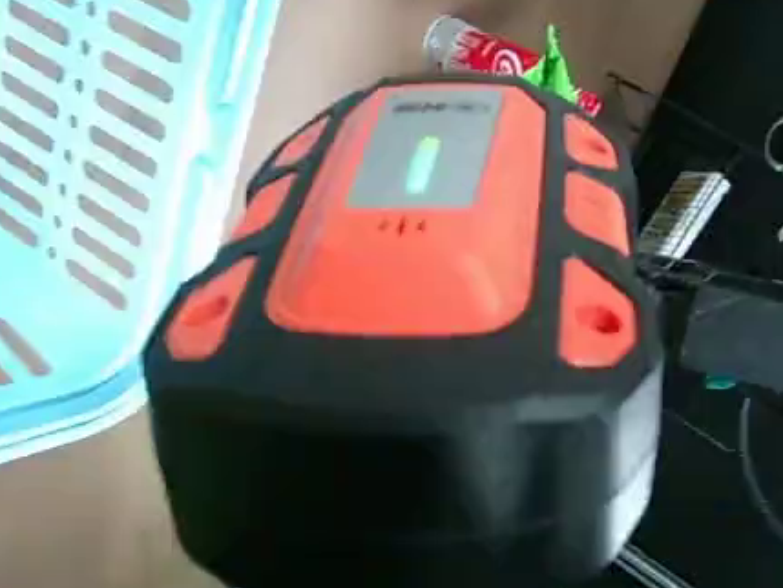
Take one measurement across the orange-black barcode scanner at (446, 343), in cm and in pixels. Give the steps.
Real span: about 5.7 cm
Edge pixels: (149, 386), (654, 314)
Apparent span = sqrt((654 - 149)^2 + (386 - 314)^2) = 510 px
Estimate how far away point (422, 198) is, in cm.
9.3
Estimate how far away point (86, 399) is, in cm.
34.7
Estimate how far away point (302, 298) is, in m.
0.08
